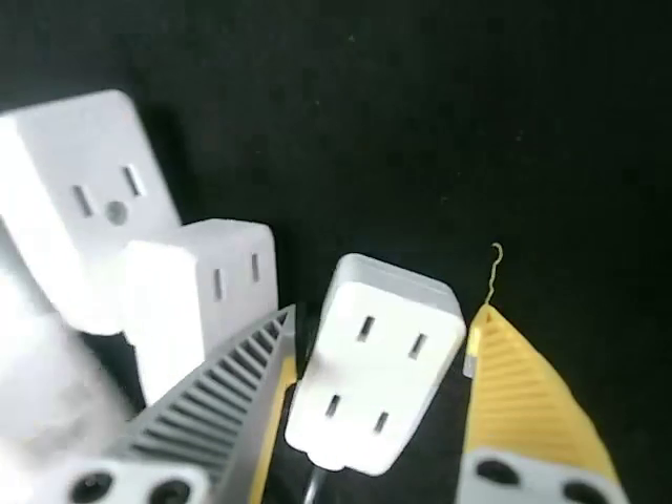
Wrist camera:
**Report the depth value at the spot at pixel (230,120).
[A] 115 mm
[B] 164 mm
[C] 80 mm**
A

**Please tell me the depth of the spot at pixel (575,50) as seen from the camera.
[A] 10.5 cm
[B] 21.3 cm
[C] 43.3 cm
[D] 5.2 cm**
A

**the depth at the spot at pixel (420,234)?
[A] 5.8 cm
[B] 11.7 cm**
B

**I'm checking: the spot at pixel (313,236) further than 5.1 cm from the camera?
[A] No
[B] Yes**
B

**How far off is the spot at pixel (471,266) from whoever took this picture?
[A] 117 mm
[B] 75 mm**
A

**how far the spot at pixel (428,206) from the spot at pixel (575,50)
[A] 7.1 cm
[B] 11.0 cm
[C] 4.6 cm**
C

